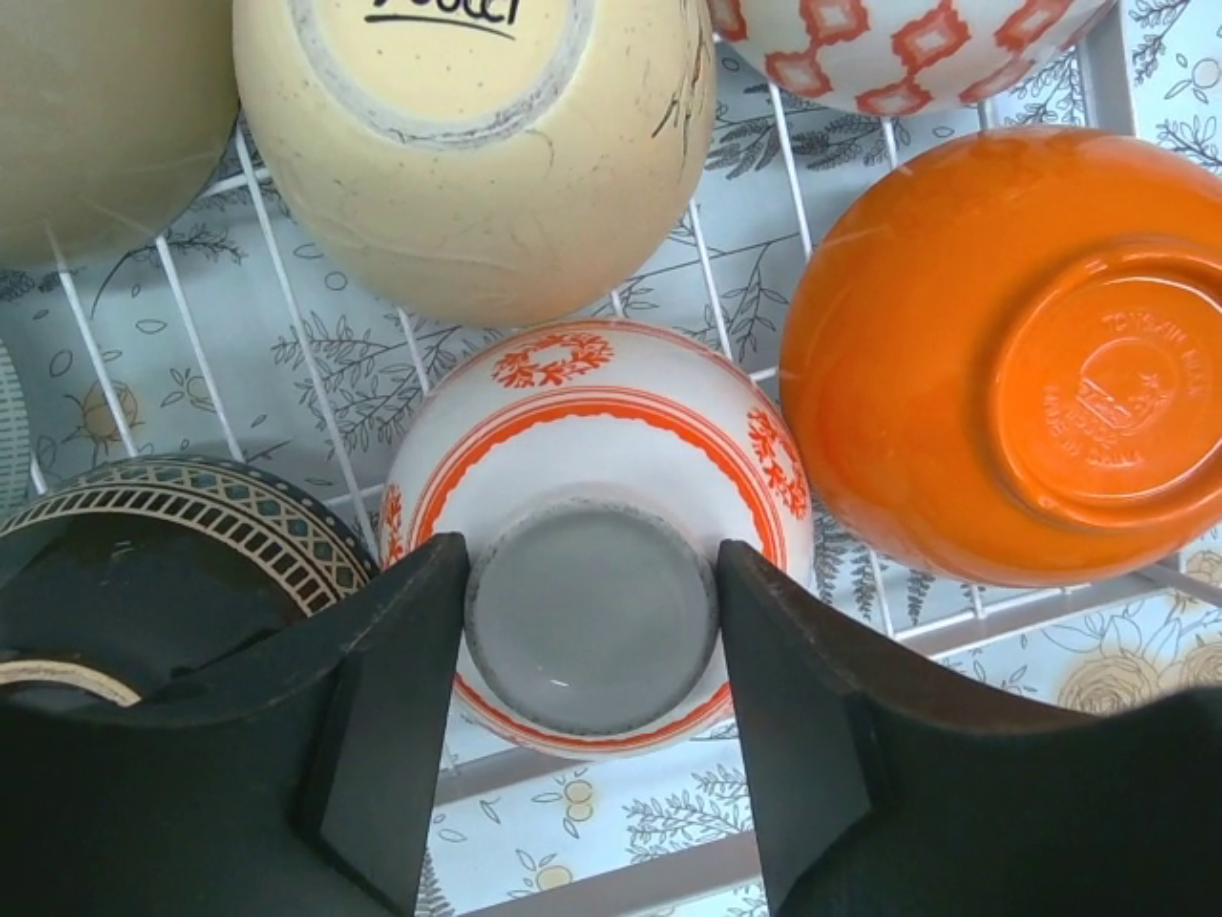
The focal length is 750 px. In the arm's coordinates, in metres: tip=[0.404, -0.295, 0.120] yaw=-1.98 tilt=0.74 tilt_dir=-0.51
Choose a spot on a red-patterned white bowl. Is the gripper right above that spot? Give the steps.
Red-patterned white bowl: pixel (596, 453)
Spot straight below the gripper: (589, 555)
Error right in the image ≈ 0.001 m
Error up in the image ≈ 0.021 m
Image right, in the arm's axes = (cos(yaw), sin(yaw)) = (cos(-1.98), sin(-1.98)) = (-0.398, -0.917)
Image up, in the arm's axes = (-sin(yaw), cos(yaw)) = (0.917, -0.398)
Move = error right * image right + error up * image up = 0.001 * (-0.398, -0.917) + 0.021 * (0.917, -0.398) = (0.019, -0.009) m
Target = tip + move = (0.404, -0.295) + (0.019, -0.009) = (0.423, -0.304) m
Length of the move = sqrt(0.019^2 + (-0.009)^2) = 0.021 m
Lined up (within 0.02 m)? 0.021 >= 0.02, so no
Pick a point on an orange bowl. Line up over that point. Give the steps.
Orange bowl: pixel (1003, 335)
Spot straight below the gripper: (589, 555)
Error right in the image ≈ 0.080 m
Error up in the image ≈ 0.044 m
Image right, in the arm's axes = (cos(yaw), sin(yaw)) = (cos(-1.98), sin(-1.98)) = (-0.398, -0.917)
Image up, in the arm's axes = (-sin(yaw), cos(yaw)) = (0.917, -0.398)
Move = error right * image right + error up * image up = 0.080 * (-0.398, -0.917) + 0.044 * (0.917, -0.398) = (0.009, -0.091) m
Target = tip + move = (0.404, -0.295) + (0.009, -0.091) = (0.413, -0.386) m
Length of the move = sqrt(0.009^2 + (-0.091)^2) = 0.091 m
Lined up already (within 0.02 m)? 0.091 >= 0.02, so no
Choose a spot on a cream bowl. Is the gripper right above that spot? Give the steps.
Cream bowl: pixel (489, 157)
Spot straight below the gripper: (589, 555)
Error right in the image ≈ -0.018 m
Error up in the image ≈ 0.073 m
Image right, in the arm's axes = (cos(yaw), sin(yaw)) = (cos(-1.98), sin(-1.98)) = (-0.398, -0.917)
Image up, in the arm's axes = (-sin(yaw), cos(yaw)) = (0.917, -0.398)
Move = error right * image right + error up * image up = -0.018 * (-0.398, -0.917) + 0.073 * (0.917, -0.398) = (0.074, -0.013) m
Target = tip + move = (0.404, -0.295) + (0.074, -0.013) = (0.478, -0.308) m
Length of the move = sqrt(0.074^2 + (-0.013)^2) = 0.075 m
Lined up (within 0.02 m)? 0.075 >= 0.02, so no
